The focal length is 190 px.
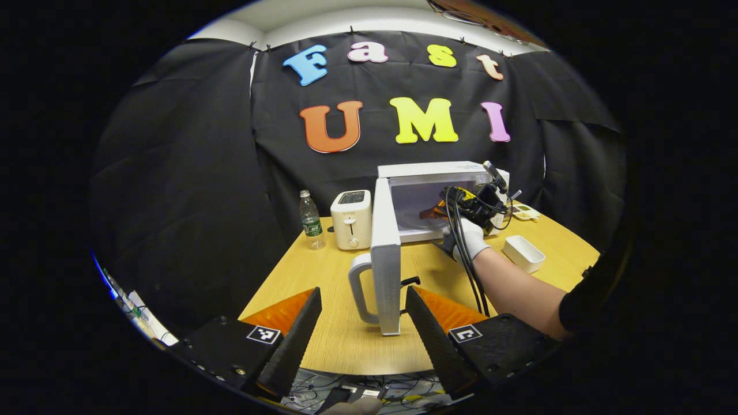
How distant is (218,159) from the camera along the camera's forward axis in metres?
0.538

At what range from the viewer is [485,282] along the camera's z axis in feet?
0.681

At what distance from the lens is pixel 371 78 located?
2.302ft

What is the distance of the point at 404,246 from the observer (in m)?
0.532

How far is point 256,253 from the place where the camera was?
0.735 meters

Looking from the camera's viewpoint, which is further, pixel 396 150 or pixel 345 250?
pixel 396 150

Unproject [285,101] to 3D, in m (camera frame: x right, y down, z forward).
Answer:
(-0.401, -0.605, 0.693)

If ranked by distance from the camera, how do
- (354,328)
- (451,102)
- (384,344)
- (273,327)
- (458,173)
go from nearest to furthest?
(273,327) → (384,344) → (354,328) → (458,173) → (451,102)

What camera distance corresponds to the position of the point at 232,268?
607 mm

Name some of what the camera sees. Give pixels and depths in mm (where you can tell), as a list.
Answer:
- white toaster [351,219]: 509 mm
- small white rectangular dish [524,254]
- wooden table [345,340]: 244 mm
- plastic water bottle [310,220]
- microwave door [386,254]: 167 mm

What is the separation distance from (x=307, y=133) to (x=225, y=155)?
0.397 metres

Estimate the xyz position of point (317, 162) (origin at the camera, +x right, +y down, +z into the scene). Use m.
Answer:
(-0.228, -0.249, 0.809)

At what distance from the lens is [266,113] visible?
2.248ft

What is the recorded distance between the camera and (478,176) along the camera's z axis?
451 millimetres

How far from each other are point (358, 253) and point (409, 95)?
2.848 feet

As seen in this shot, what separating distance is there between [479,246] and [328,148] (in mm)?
764

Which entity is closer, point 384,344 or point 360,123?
point 384,344

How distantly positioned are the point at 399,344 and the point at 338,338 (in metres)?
0.108
